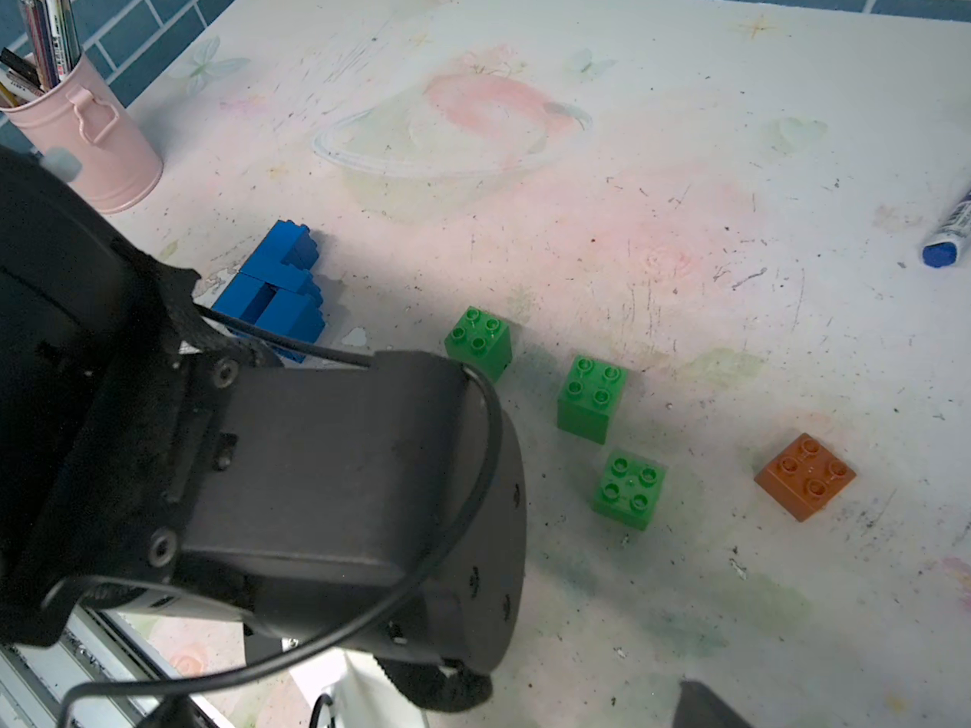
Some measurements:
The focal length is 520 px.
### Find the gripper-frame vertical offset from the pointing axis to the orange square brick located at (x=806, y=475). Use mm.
Down 66 mm

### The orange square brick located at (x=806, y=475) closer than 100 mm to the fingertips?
No

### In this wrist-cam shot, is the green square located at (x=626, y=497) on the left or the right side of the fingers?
Right

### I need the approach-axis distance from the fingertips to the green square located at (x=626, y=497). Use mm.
Approximately 184 mm

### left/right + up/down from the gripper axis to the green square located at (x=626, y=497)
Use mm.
Right 115 mm, then down 86 mm

